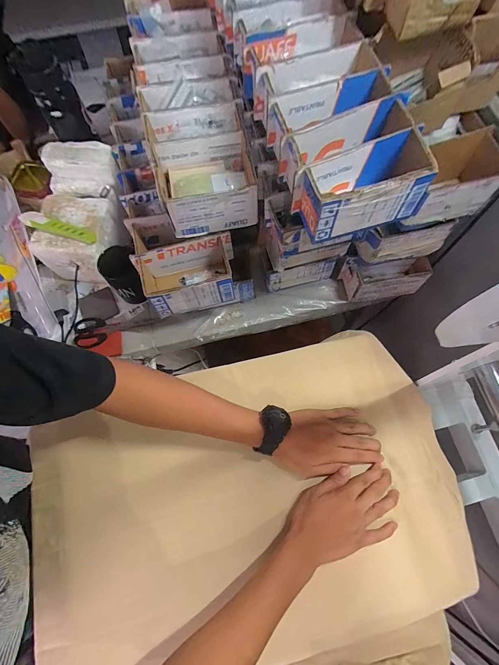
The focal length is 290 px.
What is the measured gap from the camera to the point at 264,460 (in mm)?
407

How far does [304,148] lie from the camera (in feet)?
1.43

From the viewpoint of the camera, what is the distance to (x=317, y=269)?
645mm

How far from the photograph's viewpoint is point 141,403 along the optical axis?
0.34 m

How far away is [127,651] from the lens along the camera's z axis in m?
0.31

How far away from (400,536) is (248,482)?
225mm

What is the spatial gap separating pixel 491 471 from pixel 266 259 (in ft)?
2.00

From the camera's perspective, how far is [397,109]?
428mm

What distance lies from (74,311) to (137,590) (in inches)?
22.61

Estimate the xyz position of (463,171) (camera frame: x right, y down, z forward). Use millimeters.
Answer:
(391, -282, 555)

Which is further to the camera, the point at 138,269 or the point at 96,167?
the point at 96,167

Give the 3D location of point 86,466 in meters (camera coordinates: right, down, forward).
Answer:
(-0.244, 0.208, 0.416)

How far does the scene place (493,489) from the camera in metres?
0.47

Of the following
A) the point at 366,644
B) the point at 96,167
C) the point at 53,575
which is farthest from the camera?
the point at 96,167

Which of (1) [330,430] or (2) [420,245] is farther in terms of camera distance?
(2) [420,245]

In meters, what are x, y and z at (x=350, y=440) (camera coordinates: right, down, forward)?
(0.150, 0.163, 0.397)

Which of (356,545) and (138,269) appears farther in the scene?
(138,269)

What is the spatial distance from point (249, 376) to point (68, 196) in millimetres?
566

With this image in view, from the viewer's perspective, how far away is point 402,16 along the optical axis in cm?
42.9

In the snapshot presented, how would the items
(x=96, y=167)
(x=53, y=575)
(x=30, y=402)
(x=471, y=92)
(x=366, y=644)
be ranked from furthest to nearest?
1. (x=96, y=167)
2. (x=471, y=92)
3. (x=53, y=575)
4. (x=366, y=644)
5. (x=30, y=402)

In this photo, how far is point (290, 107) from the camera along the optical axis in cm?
45.1

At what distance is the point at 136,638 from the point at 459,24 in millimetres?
906

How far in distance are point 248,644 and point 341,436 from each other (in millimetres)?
261
